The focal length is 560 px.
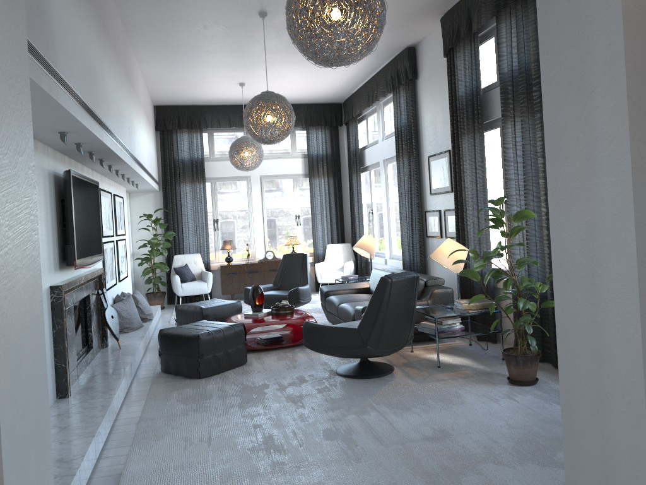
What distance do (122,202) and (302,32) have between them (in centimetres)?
554

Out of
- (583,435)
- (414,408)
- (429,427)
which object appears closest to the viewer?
(583,435)

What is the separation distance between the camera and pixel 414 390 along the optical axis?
3.96 meters

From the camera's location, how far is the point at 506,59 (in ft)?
15.6

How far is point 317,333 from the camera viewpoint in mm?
4350

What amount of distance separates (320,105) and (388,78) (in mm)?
2487

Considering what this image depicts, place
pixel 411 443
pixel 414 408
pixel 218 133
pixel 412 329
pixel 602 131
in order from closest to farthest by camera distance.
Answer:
pixel 602 131 → pixel 411 443 → pixel 414 408 → pixel 412 329 → pixel 218 133

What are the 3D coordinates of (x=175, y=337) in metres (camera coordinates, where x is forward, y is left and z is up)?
(4.75, 1.25, -1.00)

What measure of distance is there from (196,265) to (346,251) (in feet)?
8.30

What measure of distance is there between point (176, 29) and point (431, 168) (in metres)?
3.20

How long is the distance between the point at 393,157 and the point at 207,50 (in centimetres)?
296

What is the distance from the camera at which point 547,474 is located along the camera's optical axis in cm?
260

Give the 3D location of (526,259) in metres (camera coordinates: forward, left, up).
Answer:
(4.03, -1.47, -0.29)

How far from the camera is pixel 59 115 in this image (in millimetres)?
2972

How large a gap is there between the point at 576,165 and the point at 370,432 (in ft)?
7.59

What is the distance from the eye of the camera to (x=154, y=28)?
572 cm

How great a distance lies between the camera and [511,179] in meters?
4.76

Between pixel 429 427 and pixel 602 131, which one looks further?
pixel 429 427

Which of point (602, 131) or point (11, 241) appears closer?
point (11, 241)

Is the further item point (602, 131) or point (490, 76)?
point (490, 76)

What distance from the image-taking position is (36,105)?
8.86 feet

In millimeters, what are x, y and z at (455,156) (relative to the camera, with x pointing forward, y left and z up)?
(5760, -1368, 656)

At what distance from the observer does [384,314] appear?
411cm
